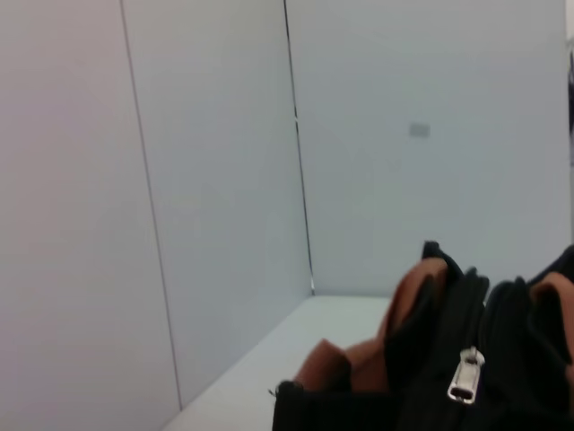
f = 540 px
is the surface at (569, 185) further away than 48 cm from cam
Yes.
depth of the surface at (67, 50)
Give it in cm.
45.0
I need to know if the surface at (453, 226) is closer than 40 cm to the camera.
No.
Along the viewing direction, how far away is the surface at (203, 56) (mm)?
648
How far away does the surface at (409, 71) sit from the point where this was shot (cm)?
84.5
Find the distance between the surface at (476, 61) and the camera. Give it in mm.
810
